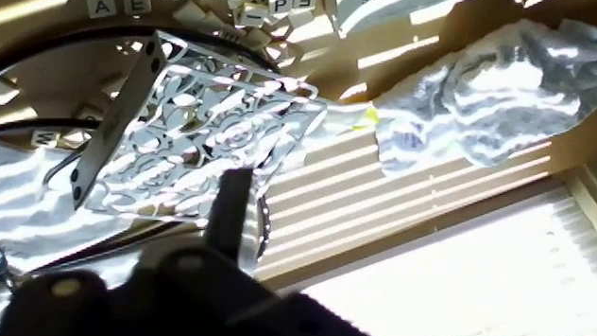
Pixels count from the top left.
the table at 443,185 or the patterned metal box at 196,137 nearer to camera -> The patterned metal box.
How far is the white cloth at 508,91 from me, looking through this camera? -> About 24.9 inches.
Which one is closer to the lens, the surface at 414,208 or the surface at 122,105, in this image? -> The surface at 122,105.
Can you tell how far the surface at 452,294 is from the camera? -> About 35.0 inches.
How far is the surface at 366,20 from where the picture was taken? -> About 21.2 inches.
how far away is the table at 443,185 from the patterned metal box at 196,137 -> About 14.5 inches.
